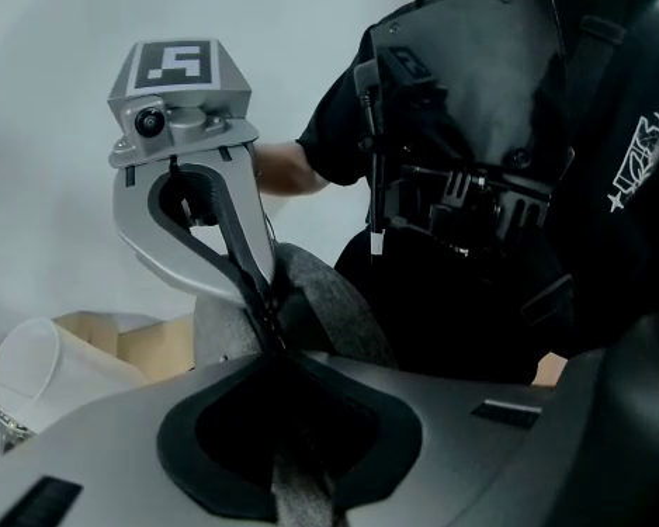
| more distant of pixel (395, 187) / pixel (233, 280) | pixel (395, 187) |
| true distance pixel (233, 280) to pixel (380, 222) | 6 in |
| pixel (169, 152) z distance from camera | 4 in |
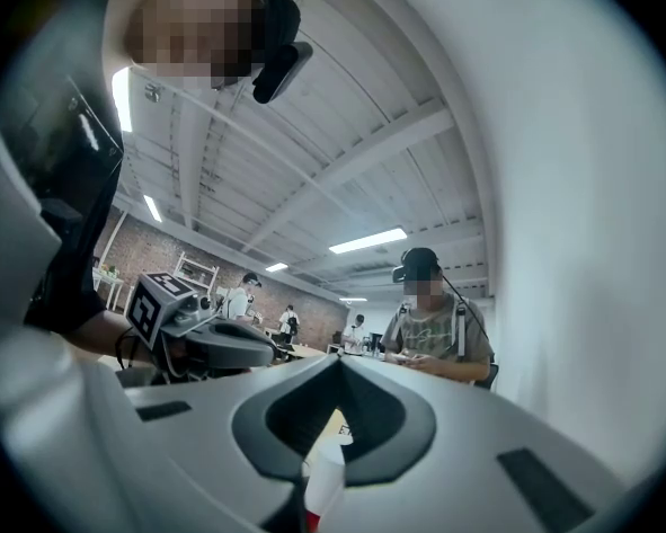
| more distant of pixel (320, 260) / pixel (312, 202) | pixel (320, 260) |
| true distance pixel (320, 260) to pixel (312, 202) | 85 in |
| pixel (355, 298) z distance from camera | 187 in |
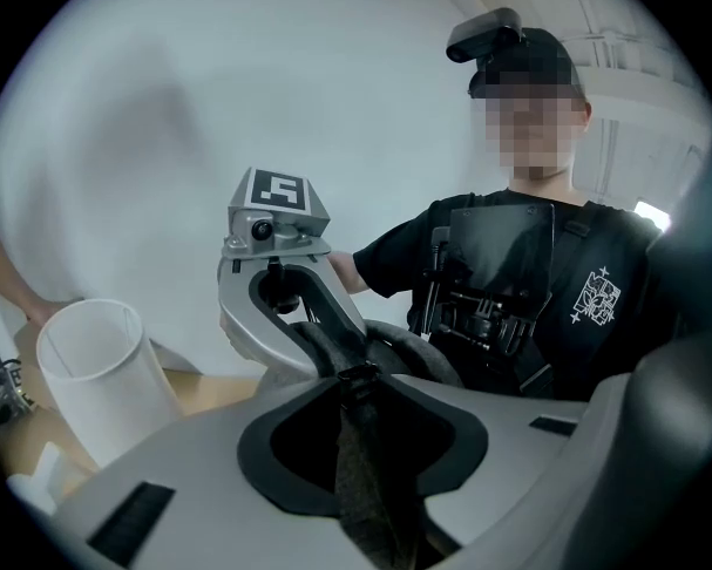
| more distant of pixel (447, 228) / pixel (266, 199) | pixel (447, 228) |
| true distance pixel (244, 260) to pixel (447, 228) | 9 in |
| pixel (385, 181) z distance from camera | 19 in |
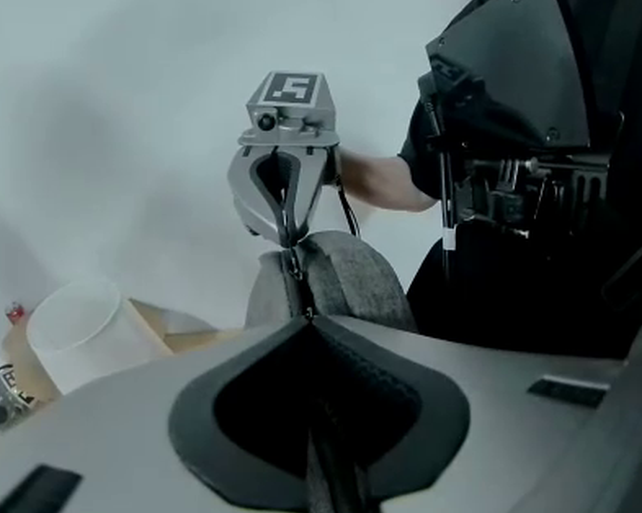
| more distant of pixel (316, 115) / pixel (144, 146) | pixel (144, 146) |
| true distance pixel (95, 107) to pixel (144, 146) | 5 in |
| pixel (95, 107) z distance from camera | 12 in |
